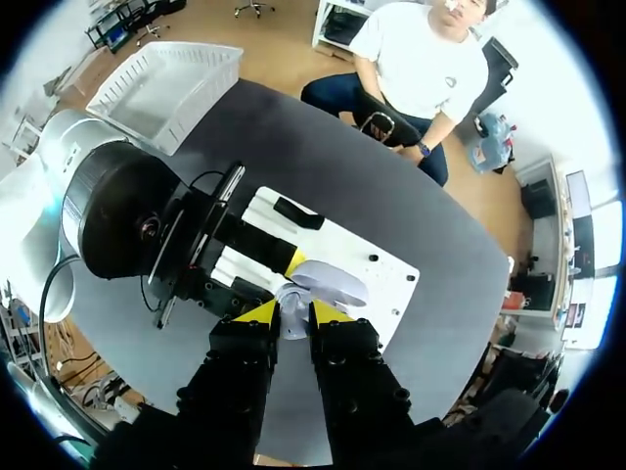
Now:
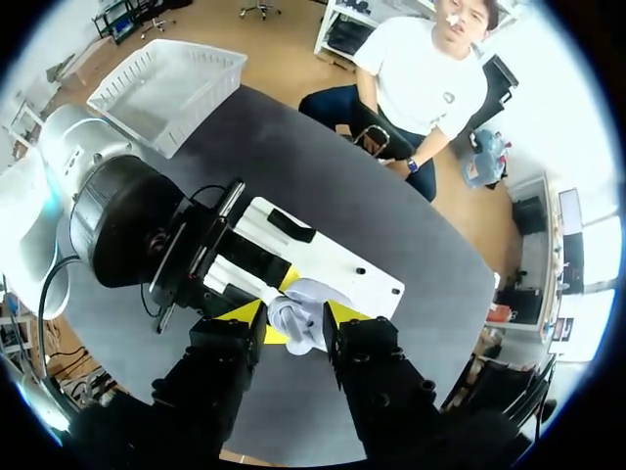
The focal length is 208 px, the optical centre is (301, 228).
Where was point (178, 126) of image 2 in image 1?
[178, 122]
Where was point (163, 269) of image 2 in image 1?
[162, 259]
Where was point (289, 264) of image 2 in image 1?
[294, 248]
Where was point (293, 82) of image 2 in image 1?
[293, 74]
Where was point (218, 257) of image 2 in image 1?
[225, 249]
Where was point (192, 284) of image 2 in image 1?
[192, 274]
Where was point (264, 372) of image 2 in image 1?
[277, 368]
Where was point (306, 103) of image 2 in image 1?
[308, 91]
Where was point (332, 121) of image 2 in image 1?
[335, 109]
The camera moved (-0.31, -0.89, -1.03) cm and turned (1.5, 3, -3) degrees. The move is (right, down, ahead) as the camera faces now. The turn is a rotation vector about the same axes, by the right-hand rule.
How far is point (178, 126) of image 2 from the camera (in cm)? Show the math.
Match in image 1: (178, 122)
Lens distortion: too large to triangulate
Depth by eye ≈ 26.2 cm
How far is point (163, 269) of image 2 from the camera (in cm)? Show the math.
Match in image 1: (162, 259)
Lens distortion: too large to triangulate
Depth by eye ≈ 11.6 cm
